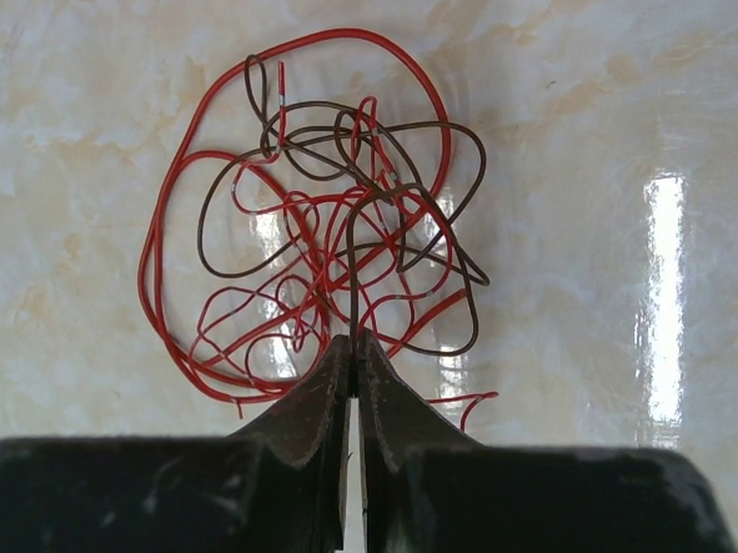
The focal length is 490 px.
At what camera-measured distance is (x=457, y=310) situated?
194 mm

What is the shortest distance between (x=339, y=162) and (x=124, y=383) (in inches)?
6.73

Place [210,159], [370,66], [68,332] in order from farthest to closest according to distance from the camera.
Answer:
[68,332] > [210,159] > [370,66]

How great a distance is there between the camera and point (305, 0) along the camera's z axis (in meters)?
0.193

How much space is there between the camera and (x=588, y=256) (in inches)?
6.89

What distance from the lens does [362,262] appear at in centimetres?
20.2

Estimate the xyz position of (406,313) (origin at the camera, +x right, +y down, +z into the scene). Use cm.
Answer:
(1.5, 1.5, 20.1)

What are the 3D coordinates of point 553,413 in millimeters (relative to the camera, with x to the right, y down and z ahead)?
(71, 53, 188)

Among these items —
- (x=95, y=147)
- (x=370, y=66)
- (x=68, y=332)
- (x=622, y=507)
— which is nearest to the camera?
(x=622, y=507)

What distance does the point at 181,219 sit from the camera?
0.231 metres

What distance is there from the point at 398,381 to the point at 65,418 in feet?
0.864

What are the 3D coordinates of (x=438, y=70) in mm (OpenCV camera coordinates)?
(26, -76, 181)

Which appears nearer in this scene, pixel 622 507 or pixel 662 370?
pixel 622 507

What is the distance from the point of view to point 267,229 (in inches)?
8.52

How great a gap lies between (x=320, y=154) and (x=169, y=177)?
0.077 metres

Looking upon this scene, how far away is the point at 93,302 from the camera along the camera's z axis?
26.0 cm

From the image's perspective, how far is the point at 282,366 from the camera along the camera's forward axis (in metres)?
0.226

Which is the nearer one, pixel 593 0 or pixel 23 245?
pixel 593 0

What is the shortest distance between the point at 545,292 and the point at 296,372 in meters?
0.114

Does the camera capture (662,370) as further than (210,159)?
No

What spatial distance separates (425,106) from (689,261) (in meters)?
0.108

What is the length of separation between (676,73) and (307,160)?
0.135 metres

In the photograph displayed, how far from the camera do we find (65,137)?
24.7 centimetres
